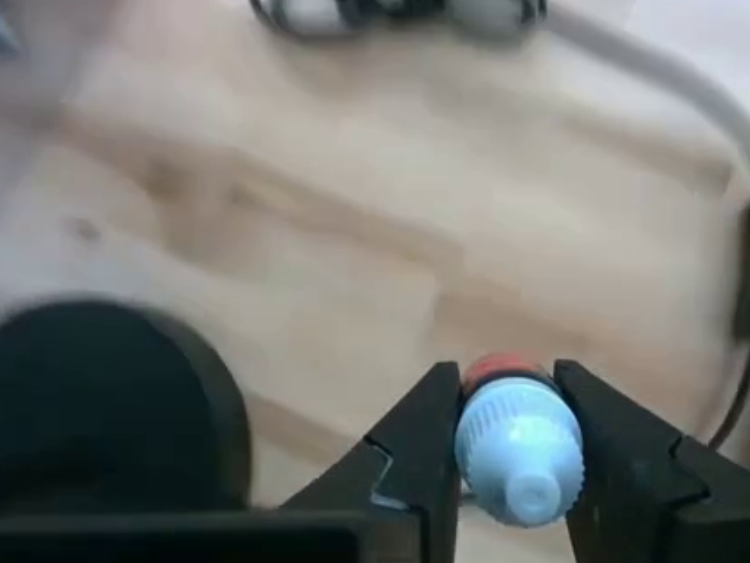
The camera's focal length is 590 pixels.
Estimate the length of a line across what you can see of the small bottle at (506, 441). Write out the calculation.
Actual size ≈ 1.7 cm
Edge pixels: (455, 441), (581, 441)
Apparent size = 581 - 455 = 126 px
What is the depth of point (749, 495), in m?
0.063
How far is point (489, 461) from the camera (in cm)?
7.3
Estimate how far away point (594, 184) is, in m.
0.267
